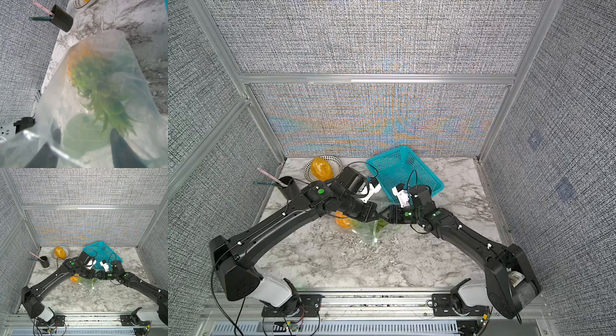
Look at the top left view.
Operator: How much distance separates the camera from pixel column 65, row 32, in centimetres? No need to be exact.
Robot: 54 cm.
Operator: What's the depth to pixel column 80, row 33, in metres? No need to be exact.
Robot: 0.43 m.
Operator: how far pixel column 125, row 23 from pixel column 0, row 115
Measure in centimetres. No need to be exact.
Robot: 86 cm.
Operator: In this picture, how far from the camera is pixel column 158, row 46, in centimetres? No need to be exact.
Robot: 20 cm.
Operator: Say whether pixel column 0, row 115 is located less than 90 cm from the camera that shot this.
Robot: Yes.
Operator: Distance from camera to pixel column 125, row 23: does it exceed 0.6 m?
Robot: No.
